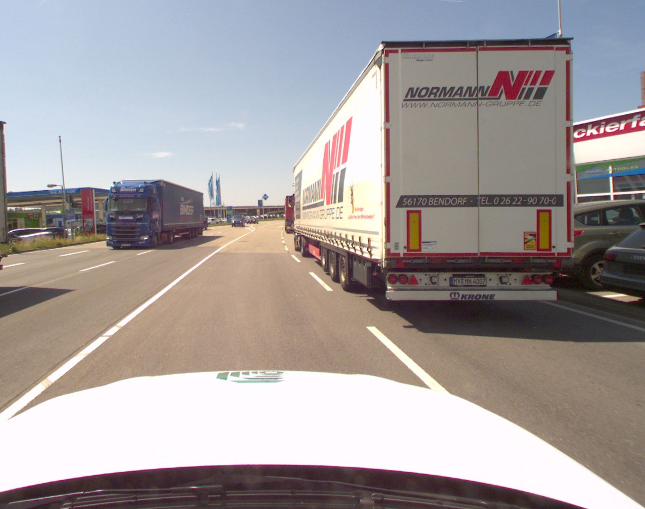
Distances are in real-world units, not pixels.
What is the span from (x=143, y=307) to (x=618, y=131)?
19.3 meters

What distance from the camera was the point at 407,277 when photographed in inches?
226

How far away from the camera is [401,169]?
548 cm

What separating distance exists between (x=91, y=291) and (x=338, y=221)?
18.4ft

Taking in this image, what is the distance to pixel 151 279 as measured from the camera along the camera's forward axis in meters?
10.4

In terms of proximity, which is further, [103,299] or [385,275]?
[103,299]

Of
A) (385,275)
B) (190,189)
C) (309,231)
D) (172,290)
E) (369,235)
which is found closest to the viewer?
(369,235)

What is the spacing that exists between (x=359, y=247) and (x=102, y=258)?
13.3 metres

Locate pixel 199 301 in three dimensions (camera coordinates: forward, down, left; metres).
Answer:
(7.67, 0.89, 2.38)

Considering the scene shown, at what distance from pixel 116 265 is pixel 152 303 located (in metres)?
7.58

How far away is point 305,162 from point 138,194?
11.6m

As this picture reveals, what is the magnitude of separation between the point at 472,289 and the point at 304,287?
13.6ft

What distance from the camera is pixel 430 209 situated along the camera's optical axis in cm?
545

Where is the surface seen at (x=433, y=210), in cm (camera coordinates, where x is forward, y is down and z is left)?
(545, -56, -132)

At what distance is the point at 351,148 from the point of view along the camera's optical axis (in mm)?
7434

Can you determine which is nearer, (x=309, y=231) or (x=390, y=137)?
(x=390, y=137)

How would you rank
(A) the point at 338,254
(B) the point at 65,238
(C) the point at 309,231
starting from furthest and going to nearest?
(B) the point at 65,238 > (C) the point at 309,231 > (A) the point at 338,254

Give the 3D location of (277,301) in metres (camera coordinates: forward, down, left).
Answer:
(7.78, 0.85, 0.89)

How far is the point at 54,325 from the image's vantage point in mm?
5652

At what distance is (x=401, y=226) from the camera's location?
544 cm

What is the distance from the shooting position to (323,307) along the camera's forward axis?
740cm

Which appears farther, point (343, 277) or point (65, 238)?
point (65, 238)

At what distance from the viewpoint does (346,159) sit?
7.77 metres
